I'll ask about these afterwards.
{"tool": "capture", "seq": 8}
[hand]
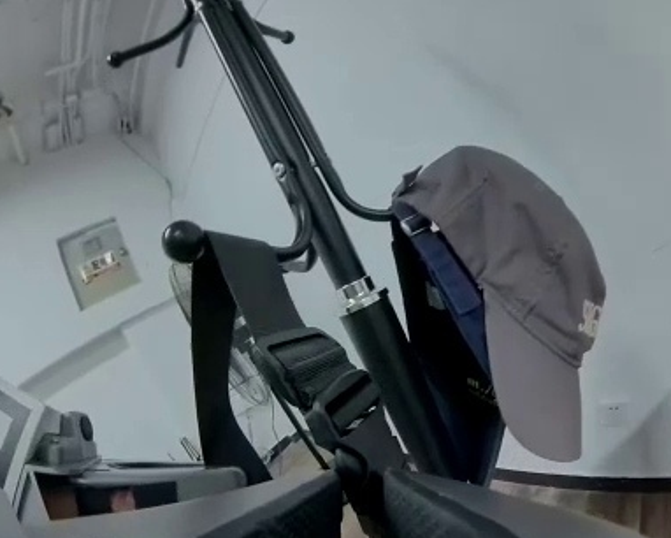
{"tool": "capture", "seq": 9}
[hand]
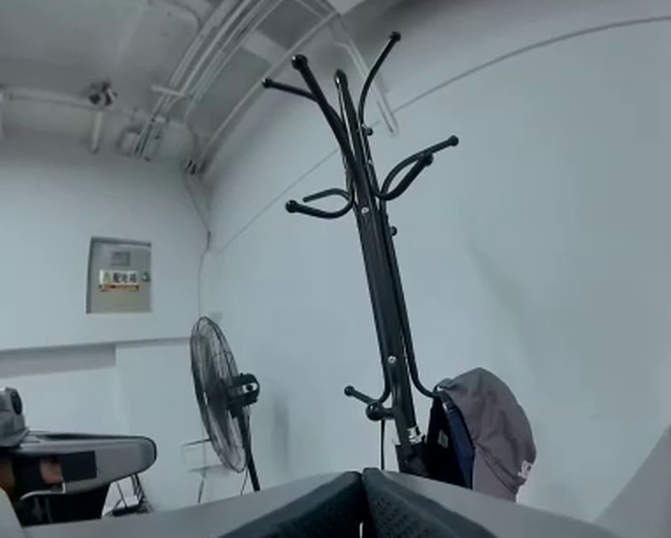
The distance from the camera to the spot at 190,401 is 177.6 centimeters.
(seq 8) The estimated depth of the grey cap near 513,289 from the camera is 17.3 centimeters.
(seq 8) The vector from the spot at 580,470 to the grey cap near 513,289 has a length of 97.3 centimeters.
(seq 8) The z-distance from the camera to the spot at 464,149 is 21.5 centimeters.
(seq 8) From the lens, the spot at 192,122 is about 158.1 centimeters away.
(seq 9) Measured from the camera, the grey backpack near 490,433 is 30.4 centimeters away.
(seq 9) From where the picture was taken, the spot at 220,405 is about 115.9 centimeters away.
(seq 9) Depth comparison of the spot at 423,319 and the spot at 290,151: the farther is the spot at 290,151.
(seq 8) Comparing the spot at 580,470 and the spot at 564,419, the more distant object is the spot at 580,470.
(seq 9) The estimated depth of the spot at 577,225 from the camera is 67.2 centimeters.
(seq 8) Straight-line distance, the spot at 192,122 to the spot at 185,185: 47.0 centimeters.
